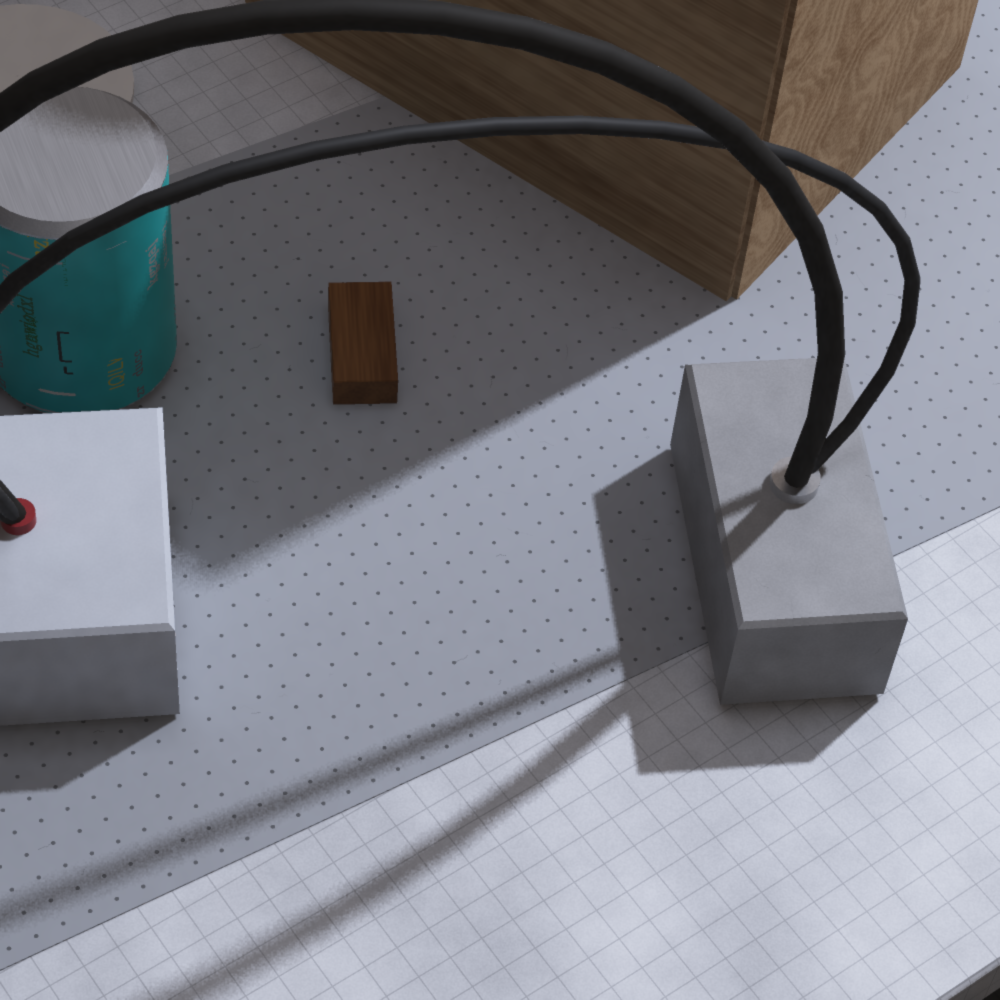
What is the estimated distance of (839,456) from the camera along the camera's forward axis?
38.89 inches

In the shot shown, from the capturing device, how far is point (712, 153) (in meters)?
1.045

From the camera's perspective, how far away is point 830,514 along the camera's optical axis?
97.2 cm

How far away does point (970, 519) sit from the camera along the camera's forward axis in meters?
1.041

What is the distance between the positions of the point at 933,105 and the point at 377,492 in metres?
0.318

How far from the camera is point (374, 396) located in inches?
41.40

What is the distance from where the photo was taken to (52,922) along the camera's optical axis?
3.006 feet

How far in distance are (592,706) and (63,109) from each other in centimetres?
28.7

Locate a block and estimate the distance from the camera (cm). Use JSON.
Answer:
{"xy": [362, 343], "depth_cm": 105.4}

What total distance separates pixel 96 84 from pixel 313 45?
0.307ft

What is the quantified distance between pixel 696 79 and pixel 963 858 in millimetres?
304

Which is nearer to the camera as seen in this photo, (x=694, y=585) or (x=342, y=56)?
(x=694, y=585)

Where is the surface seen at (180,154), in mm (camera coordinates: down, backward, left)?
(-142, -1128, 132)

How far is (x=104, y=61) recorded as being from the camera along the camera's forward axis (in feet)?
2.388

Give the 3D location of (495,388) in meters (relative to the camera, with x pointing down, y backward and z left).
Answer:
(-0.043, -1.064, 0.002)

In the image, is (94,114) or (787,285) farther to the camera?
(787,285)

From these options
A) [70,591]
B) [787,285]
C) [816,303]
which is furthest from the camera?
[787,285]

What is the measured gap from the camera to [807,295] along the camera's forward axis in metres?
1.103
